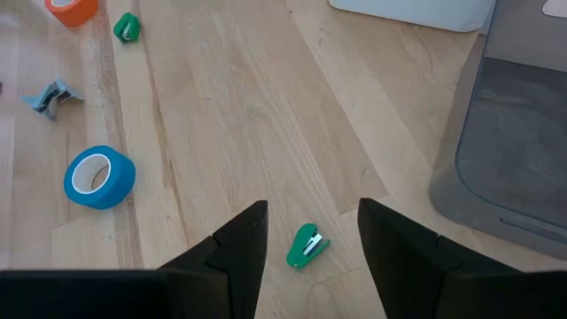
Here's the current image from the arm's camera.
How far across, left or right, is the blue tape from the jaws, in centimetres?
18.9 cm to the left

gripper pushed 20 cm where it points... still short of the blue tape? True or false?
false

